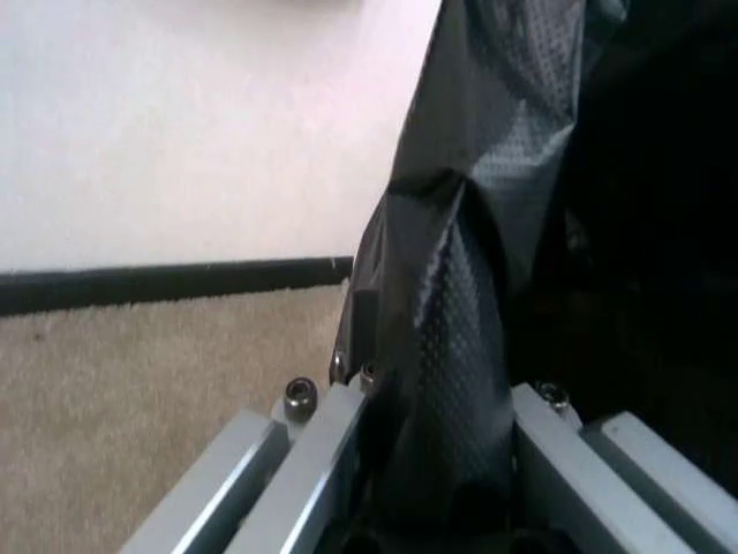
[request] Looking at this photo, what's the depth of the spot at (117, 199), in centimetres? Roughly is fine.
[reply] 45
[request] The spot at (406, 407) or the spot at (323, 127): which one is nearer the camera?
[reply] spot at (406, 407)
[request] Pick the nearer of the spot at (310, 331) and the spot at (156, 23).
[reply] spot at (156, 23)
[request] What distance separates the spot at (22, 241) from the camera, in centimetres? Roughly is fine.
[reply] 42
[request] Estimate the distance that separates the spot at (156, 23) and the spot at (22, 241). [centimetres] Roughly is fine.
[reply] 24
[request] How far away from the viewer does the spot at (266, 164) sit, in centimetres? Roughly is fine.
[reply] 54
